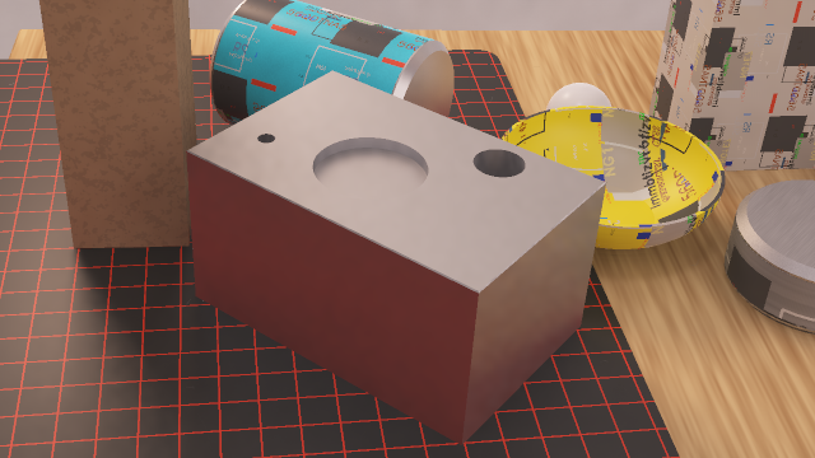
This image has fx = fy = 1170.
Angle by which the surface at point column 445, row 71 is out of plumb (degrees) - 0°
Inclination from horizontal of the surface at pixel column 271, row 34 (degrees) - 34°
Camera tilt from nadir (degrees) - 55°
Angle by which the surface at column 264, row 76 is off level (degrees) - 68°
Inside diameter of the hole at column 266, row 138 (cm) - 0.8 centimetres
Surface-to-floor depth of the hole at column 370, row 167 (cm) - 0.5 centimetres
